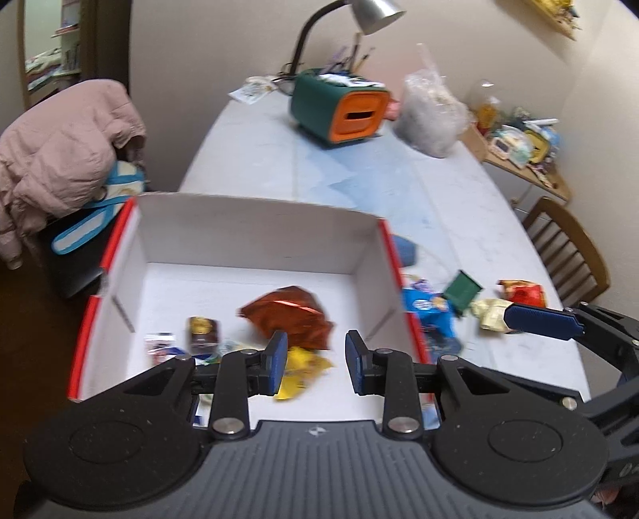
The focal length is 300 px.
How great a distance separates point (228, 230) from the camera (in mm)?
318

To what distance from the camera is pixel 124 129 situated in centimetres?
71.0

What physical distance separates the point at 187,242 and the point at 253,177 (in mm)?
214

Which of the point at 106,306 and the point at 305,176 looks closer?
the point at 106,306

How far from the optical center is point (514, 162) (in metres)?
0.873

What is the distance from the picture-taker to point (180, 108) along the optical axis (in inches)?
37.59

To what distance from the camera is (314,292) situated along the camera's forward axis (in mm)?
372

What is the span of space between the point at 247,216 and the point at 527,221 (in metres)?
1.122

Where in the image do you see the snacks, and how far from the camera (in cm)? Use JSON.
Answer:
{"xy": [287, 315], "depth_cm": 28.1}

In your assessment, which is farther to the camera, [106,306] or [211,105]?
[211,105]

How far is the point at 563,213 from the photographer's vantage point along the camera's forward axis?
2.702ft

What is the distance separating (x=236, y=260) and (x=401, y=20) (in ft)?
3.263

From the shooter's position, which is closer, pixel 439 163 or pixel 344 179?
pixel 344 179

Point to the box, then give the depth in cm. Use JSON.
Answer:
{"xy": [255, 235], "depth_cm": 32.9}

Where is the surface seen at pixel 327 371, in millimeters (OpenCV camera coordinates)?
(12, 115, 311)

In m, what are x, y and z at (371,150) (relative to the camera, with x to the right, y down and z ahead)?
(0.129, -0.270, 0.657)

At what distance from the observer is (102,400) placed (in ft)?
0.185

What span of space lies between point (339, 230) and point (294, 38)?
862mm

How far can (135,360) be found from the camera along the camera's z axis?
26.1 cm
